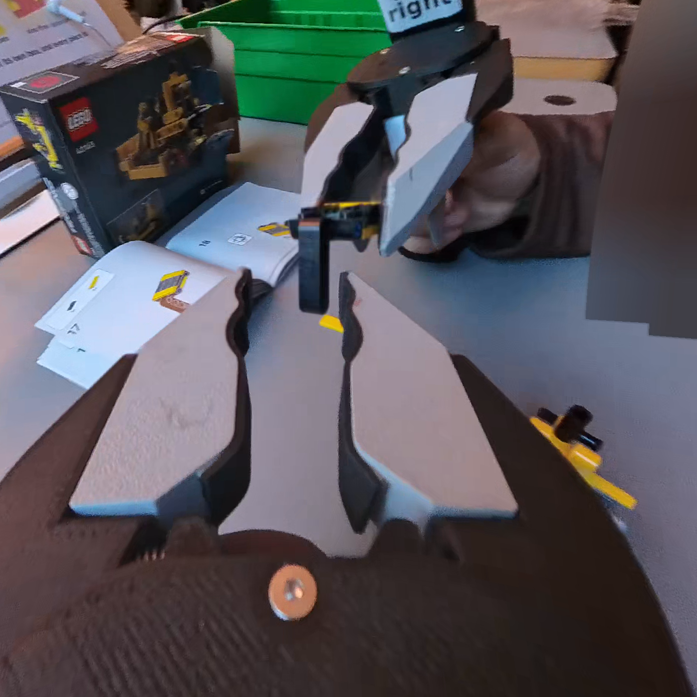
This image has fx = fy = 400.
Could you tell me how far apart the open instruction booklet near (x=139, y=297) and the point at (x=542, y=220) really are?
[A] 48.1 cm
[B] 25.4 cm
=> [B]
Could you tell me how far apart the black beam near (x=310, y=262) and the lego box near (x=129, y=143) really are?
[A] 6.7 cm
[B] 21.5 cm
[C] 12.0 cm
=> [B]
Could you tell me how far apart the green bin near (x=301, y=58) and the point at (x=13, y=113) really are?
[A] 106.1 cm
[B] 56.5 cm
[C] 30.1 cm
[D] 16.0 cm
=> [C]
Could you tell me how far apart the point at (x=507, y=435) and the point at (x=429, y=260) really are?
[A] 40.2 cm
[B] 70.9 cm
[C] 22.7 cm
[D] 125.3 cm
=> [C]
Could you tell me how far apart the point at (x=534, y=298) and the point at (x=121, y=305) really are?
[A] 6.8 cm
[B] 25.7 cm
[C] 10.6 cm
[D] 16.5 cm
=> [B]
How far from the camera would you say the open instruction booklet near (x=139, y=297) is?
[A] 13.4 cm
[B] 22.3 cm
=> [B]
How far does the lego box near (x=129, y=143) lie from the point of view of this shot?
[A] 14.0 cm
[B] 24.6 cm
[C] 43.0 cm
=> [B]
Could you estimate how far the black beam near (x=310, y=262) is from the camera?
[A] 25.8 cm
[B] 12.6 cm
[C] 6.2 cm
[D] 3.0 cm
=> [B]
